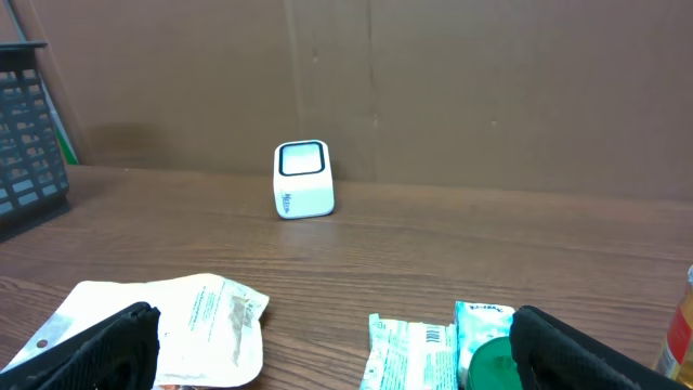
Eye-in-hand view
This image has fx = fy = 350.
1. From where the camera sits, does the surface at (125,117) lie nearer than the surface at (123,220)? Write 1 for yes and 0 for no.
0
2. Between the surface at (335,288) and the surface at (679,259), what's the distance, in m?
Roughly 0.385 meters
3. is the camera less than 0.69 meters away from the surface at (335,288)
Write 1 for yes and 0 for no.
1
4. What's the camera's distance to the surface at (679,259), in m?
Roughly 0.388 meters
